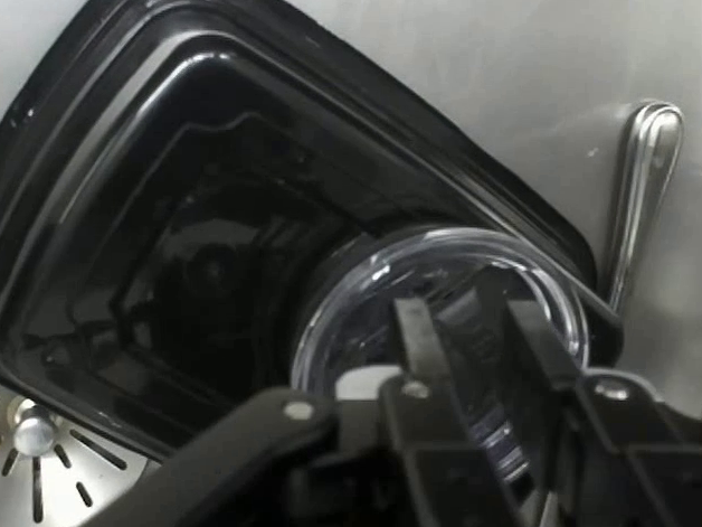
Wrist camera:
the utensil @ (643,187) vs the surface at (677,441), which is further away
the utensil @ (643,187)
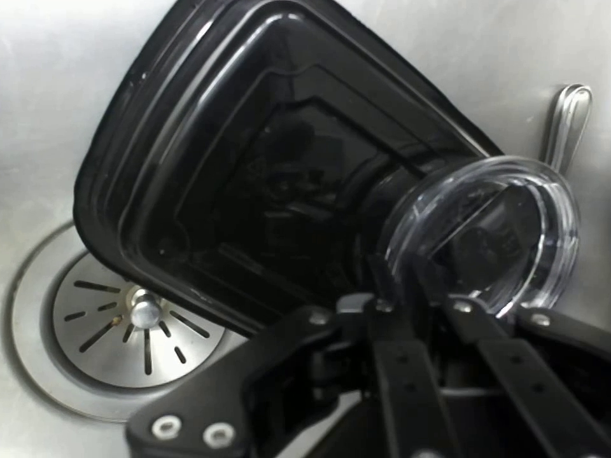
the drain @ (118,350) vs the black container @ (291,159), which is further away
the drain
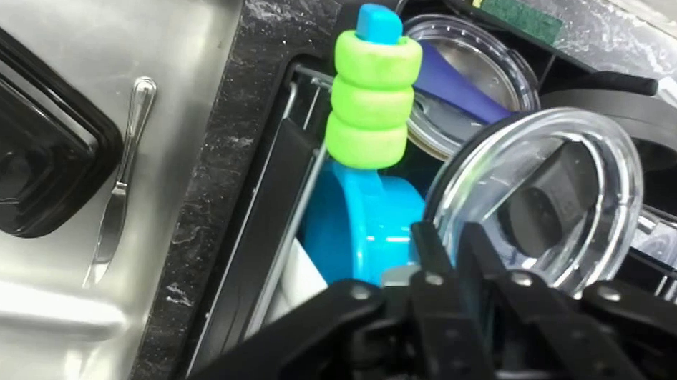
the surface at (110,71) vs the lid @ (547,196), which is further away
the surface at (110,71)
